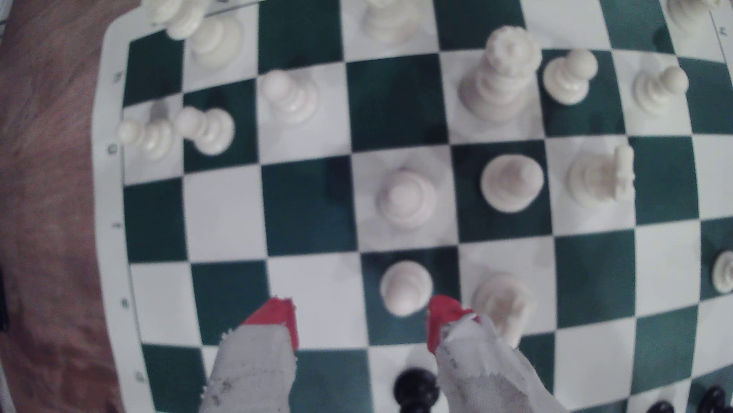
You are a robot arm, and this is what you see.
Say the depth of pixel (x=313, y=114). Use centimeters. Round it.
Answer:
18
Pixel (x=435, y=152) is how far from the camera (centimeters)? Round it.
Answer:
17
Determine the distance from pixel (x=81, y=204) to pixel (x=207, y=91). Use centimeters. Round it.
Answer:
9
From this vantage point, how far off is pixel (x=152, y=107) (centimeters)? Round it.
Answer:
19
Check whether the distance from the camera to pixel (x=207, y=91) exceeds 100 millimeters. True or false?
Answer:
True.
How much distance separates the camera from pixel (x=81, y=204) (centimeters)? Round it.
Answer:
19
